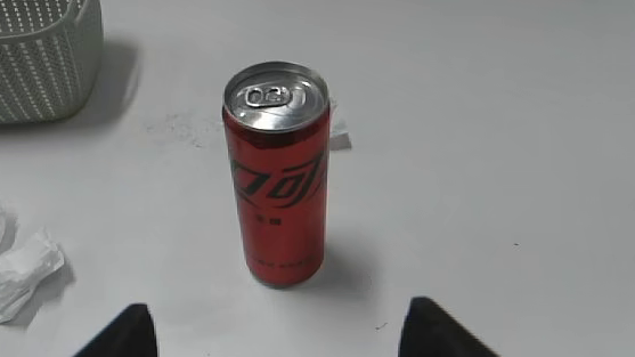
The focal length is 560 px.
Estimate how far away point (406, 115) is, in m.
0.485
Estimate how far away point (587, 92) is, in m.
0.495
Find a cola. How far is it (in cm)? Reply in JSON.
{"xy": [275, 175], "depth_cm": 28.9}
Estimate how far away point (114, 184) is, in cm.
44.6
